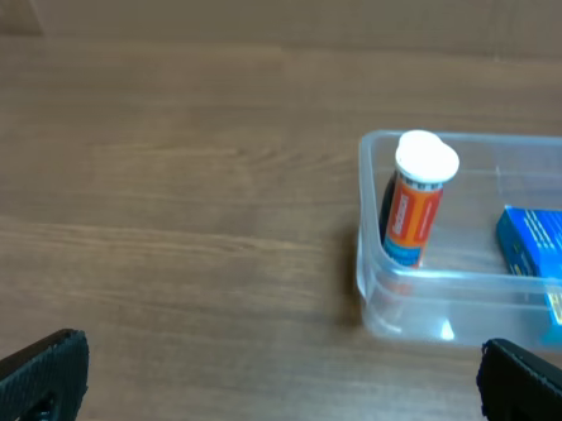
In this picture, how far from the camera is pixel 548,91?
0.535 meters.
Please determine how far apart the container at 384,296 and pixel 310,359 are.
0.080 meters.
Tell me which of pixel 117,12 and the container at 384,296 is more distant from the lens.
Pixel 117,12.
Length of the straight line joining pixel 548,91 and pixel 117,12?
0.618 meters.
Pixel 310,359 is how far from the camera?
0.292 meters.
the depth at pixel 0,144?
0.457 meters.
